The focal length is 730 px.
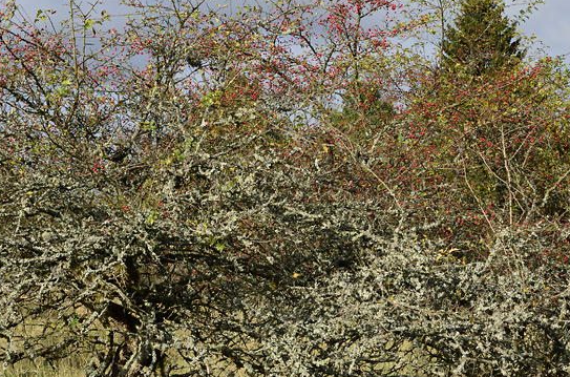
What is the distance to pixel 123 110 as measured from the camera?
15.3ft

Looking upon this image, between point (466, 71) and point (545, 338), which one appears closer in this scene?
point (545, 338)

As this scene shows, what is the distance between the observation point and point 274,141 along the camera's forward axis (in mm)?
5168

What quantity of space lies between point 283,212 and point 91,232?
110cm

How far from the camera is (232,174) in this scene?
444cm

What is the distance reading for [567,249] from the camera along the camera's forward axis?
5.73 metres

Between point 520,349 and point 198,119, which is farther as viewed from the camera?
point 198,119

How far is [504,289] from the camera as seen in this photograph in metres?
3.58

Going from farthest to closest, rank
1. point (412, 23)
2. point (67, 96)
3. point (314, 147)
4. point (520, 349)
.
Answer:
1. point (412, 23)
2. point (314, 147)
3. point (67, 96)
4. point (520, 349)

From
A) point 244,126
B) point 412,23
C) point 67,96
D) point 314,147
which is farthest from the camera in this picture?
point 412,23

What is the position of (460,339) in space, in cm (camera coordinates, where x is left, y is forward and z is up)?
(-77, 334, -67)

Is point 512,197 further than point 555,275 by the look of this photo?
Yes

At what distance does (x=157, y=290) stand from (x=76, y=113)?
119 cm

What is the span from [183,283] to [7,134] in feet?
4.65

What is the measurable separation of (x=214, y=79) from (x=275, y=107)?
21.3 inches

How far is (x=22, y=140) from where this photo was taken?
4350 millimetres

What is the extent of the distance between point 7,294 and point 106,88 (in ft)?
4.94

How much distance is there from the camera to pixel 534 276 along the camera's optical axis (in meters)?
3.73

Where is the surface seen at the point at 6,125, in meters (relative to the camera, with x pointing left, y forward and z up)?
(1.72, 4.40, 0.39)

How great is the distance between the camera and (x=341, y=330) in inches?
145

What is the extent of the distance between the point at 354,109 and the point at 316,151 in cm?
352

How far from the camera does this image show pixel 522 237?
425 cm

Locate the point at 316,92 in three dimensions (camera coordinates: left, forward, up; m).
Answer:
(-0.30, 7.27, 0.94)
